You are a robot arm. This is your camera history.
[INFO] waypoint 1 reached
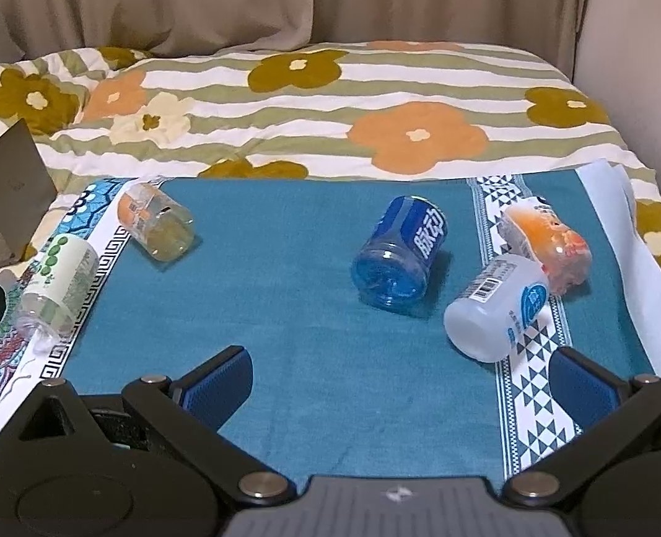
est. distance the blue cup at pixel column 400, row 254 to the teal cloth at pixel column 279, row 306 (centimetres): 13
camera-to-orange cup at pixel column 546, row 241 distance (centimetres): 37
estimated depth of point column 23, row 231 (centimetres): 80
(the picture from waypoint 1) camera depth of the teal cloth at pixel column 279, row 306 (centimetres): 42
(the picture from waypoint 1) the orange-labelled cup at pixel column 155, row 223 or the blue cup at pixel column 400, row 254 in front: blue cup
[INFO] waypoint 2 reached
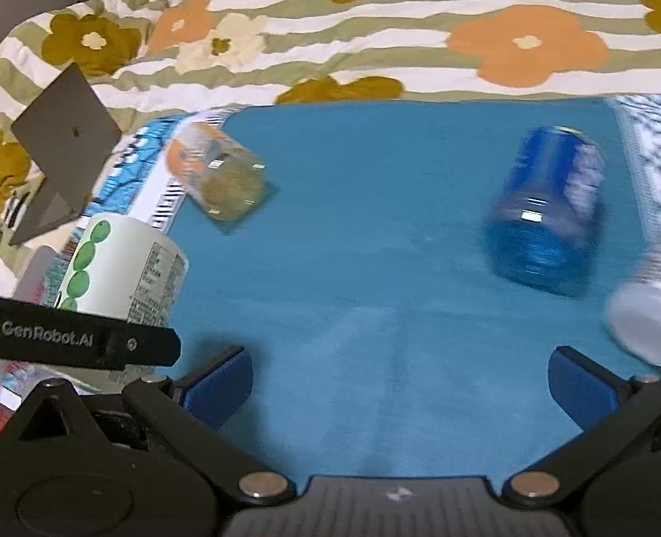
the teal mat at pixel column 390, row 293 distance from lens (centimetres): 31
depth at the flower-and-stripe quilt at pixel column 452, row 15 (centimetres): 80
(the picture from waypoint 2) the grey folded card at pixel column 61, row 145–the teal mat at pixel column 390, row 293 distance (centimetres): 73
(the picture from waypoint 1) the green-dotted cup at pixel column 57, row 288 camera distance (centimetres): 39
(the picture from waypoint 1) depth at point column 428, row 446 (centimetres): 32
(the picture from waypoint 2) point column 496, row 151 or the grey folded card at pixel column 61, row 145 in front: point column 496, row 151
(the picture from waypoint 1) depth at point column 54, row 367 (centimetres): 39
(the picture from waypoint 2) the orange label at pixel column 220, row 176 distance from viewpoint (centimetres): 35
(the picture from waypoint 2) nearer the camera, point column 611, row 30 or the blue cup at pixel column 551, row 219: blue cup at pixel column 551, row 219
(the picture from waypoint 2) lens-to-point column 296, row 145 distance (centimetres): 42
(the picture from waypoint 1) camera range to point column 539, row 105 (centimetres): 99
